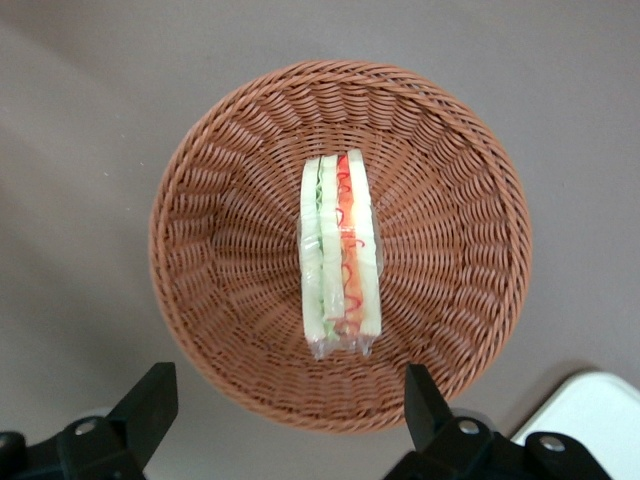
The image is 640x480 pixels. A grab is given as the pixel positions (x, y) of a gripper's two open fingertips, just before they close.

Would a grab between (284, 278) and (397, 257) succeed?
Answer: Yes

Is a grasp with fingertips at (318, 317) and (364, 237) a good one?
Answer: No

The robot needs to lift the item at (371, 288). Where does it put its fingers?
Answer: [[283, 247], [392, 238]]

